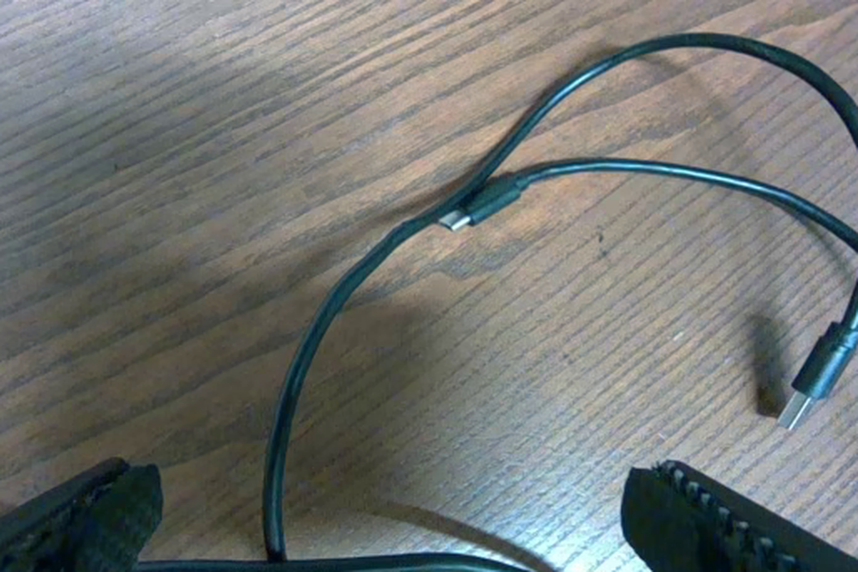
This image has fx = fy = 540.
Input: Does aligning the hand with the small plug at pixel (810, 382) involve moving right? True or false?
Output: true
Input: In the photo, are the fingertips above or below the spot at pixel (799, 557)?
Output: above
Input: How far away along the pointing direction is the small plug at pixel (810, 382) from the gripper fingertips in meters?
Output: 0.066 meters
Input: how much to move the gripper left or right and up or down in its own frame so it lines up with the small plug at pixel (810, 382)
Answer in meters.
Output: 0.127 meters right, 0.022 meters down
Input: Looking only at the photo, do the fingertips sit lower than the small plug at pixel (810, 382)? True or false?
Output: true
